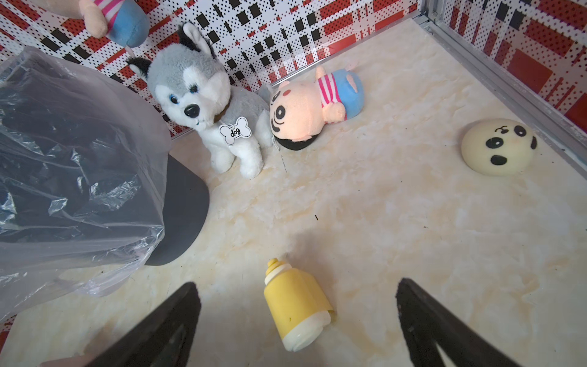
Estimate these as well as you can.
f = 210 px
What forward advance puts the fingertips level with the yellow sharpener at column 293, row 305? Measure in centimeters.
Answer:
About 7.2 cm along the axis.
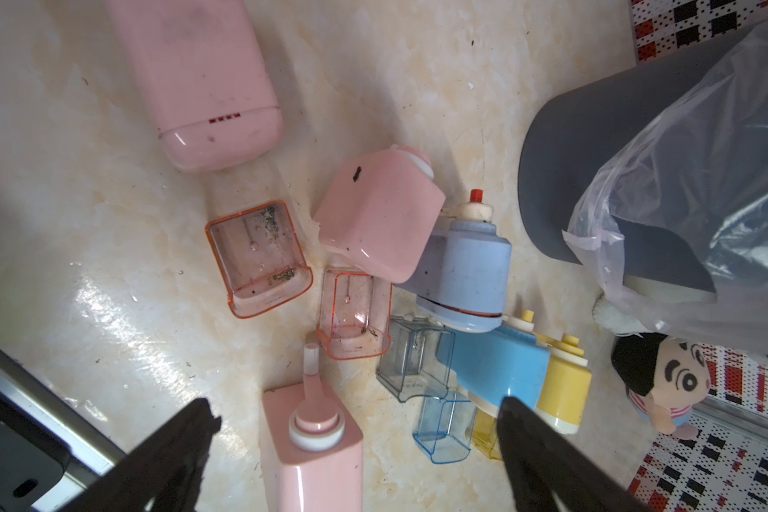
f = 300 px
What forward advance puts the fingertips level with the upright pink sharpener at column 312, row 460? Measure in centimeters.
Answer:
About 3.7 cm along the axis.
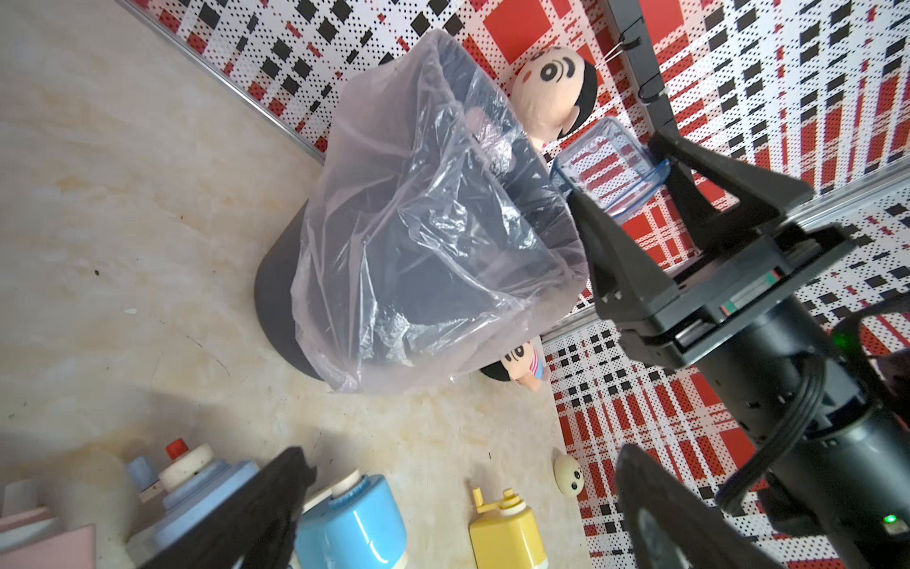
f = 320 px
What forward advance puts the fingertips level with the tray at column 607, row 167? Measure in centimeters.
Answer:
About 14.8 cm along the axis.
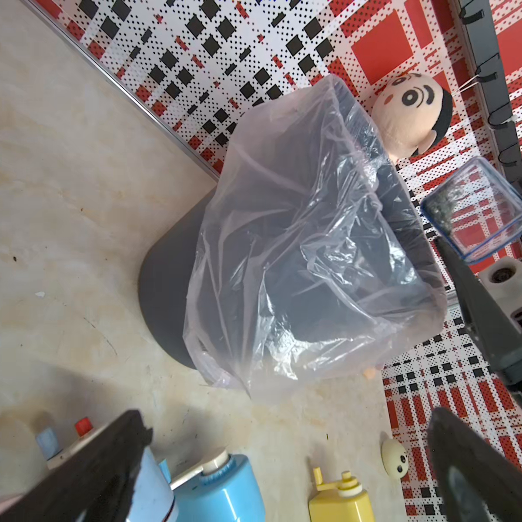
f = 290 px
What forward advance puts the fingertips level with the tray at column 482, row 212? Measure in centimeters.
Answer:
About 12.5 cm along the axis.
